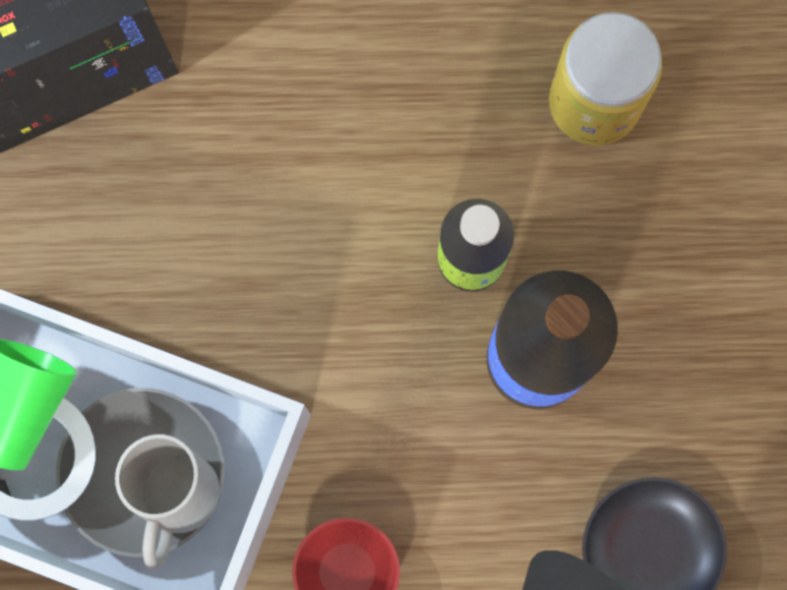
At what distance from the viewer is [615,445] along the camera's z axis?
5.326 ft

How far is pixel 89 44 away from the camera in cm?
148.6

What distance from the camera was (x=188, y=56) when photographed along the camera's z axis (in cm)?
167.1

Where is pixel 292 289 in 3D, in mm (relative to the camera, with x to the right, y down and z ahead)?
(-88, -5, 1642)

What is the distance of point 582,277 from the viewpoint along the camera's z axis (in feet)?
4.604

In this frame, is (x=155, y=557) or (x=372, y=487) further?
(x=372, y=487)

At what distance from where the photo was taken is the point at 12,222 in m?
1.651

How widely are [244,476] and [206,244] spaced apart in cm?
20.6

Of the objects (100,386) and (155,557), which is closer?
(155,557)

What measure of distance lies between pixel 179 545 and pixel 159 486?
5.2 centimetres

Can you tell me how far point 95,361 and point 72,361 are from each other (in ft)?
0.067

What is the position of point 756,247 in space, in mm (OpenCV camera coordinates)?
(318, -42, 1646)

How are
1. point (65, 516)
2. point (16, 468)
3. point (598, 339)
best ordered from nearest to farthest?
point (598, 339)
point (16, 468)
point (65, 516)

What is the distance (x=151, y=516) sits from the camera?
1.496 meters

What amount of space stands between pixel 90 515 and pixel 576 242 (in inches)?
18.97

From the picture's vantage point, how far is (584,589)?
116.0 centimetres

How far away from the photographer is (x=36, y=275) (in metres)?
1.645
